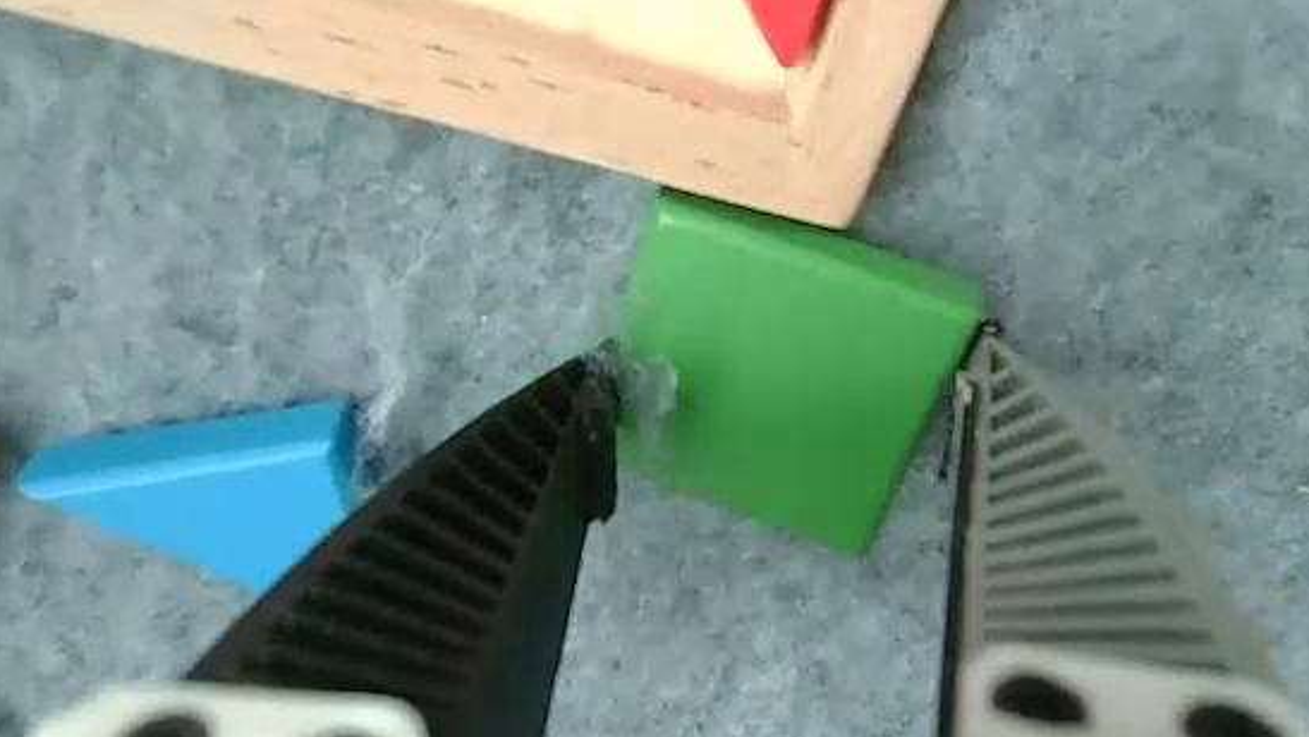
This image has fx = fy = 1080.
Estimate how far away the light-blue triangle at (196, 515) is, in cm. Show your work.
Physical size ≈ 1.7 cm
Opposite edges: (183, 424), (204, 569)
Size in pixels = √((204 - 183)² + (569 - 424)²) = 147 px
Distance from the camera = focal length · physical size / size in pixels = 1080 · 1.7 / 147 = 12.5 cm
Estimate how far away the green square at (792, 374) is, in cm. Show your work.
Physical size ≈ 3.6 cm
Opposite edges: (626, 316), (924, 421)
Size in pixels = √((924 - 626)² + (421 - 316)²) = 316 px
Distance from the camera = focal length · physical size / size in pixels = 1080 · 3.6 / 316 = 12.3 cm
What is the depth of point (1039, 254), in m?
0.126
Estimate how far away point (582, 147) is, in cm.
10.5
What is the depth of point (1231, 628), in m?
0.079
